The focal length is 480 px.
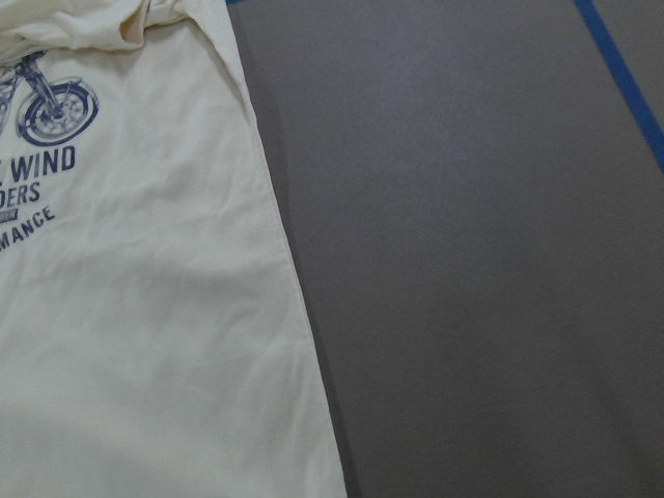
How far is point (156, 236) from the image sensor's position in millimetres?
261

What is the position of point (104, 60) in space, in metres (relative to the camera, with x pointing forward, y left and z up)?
(0.316, 0.151, 0.123)

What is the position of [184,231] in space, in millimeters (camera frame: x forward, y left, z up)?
(260, 81, 8)

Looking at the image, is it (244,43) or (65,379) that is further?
(244,43)

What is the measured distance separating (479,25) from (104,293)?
10.33 inches

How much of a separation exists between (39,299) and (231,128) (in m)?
0.140

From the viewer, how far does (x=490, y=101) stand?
26.6cm

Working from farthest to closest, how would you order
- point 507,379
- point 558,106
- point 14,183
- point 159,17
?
point 159,17 → point 14,183 → point 558,106 → point 507,379

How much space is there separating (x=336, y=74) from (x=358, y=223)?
0.099 metres

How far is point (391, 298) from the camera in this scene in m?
0.233

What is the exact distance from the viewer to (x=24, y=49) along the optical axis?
324 millimetres

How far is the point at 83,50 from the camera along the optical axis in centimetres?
32.1

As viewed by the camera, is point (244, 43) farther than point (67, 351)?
Yes

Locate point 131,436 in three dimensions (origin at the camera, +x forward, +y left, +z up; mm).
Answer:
(219, 92, -86)

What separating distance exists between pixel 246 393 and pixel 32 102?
238 millimetres

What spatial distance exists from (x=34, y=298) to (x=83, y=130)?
10.7 centimetres

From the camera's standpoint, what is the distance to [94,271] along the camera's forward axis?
0.839ft

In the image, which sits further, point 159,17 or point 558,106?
point 159,17

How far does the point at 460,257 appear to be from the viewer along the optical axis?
236 millimetres

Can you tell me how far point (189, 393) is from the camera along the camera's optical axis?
8.87 inches

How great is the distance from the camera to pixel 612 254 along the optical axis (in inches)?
8.94

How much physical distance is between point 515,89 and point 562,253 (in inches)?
3.88

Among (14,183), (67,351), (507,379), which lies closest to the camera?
(507,379)
